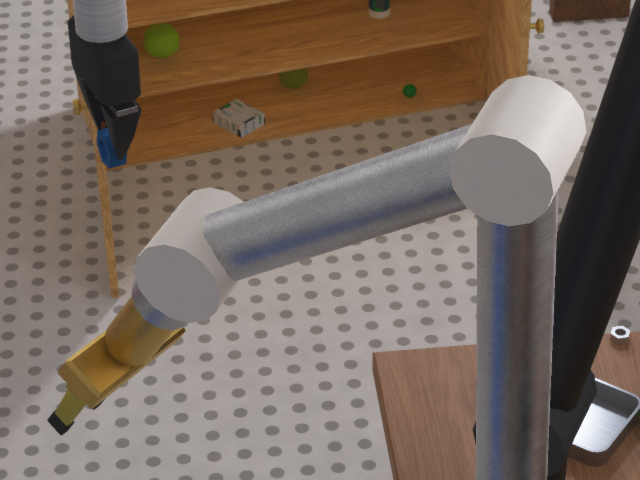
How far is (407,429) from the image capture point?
1.812 m

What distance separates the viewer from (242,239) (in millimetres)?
1277

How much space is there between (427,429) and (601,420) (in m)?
0.180

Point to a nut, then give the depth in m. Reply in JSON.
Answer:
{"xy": [620, 335], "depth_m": 1.924}

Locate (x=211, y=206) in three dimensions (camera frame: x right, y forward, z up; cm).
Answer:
(-8.2, 132.2, 2.5)

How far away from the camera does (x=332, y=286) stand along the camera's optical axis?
3.157 m

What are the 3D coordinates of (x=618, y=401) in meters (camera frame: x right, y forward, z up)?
(0.311, 1.834, -0.168)

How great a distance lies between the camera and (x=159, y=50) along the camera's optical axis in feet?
11.278

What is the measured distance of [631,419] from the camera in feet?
5.877

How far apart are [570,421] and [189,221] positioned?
44.1 centimetres

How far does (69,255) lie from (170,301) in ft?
6.415

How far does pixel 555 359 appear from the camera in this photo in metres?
1.507

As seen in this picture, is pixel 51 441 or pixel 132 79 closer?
pixel 132 79

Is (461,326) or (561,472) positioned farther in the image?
(461,326)

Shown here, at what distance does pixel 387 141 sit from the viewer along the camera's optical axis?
352.1 centimetres

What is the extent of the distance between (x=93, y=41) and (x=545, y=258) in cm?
51.5

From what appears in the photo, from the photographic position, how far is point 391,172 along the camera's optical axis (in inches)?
47.57

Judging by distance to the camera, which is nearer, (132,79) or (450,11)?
(132,79)
